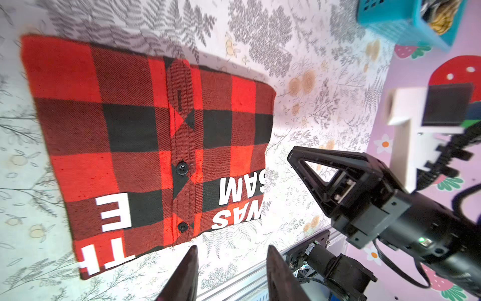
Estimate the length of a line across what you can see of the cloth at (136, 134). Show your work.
Actual span ~ 24.3 cm
Edges: (50, 158), (273, 98)
Span in pixels = sqrt((273 - 50)**2 + (158 - 98)**2) = 231 px
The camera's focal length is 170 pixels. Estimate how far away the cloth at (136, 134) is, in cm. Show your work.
Depth = focal length * actual span / span in pixels = 170 * 24.3 / 231 = 17.9 cm
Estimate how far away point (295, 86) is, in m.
0.30
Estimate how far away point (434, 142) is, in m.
0.13
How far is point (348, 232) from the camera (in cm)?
17.0
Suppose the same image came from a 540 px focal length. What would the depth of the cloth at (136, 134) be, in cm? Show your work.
Depth = focal length * actual span / span in pixels = 540 * 24.3 / 231 = 56.8 cm
